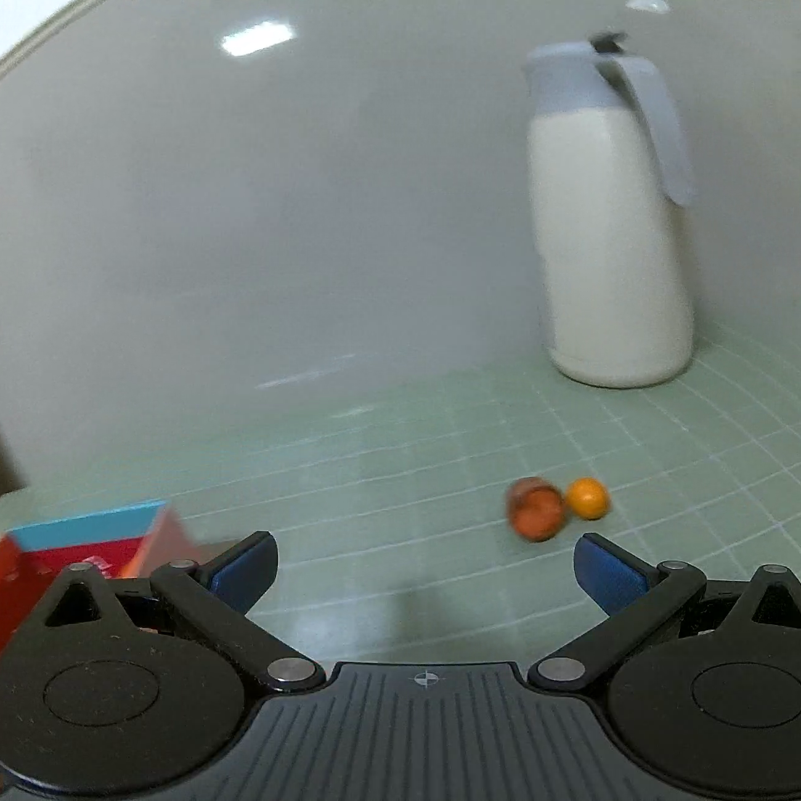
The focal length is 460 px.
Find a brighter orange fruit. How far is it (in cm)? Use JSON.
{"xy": [588, 498], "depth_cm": 22.4}
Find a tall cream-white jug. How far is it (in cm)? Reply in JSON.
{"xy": [612, 246], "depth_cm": 28.4}
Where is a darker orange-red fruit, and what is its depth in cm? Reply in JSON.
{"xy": [535, 516], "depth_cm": 21.5}
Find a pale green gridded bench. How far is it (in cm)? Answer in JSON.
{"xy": [705, 468], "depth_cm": 23.6}
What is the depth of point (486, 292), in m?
0.424
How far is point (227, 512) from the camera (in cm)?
30.8
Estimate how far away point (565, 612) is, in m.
0.184
